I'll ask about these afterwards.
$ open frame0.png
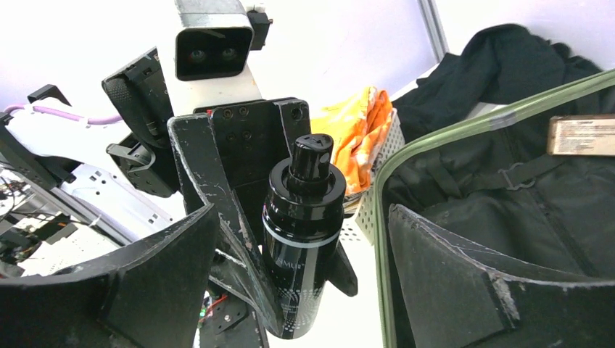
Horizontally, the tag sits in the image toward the right.
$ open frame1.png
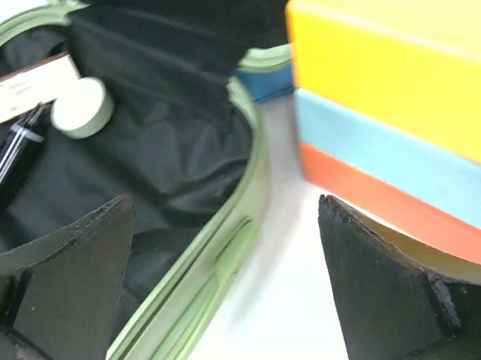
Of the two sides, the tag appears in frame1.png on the left.
